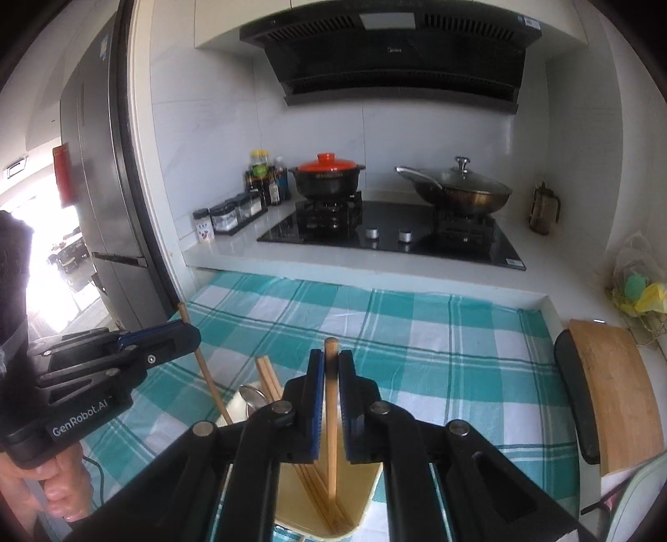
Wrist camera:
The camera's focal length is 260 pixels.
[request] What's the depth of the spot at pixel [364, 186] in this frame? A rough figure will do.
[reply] 39 inches
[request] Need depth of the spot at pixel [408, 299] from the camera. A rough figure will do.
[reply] 21 inches
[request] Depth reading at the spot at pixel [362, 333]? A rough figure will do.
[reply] 19 inches
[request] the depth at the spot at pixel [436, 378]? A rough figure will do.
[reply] 15 inches
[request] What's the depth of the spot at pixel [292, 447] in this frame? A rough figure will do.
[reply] 3 inches
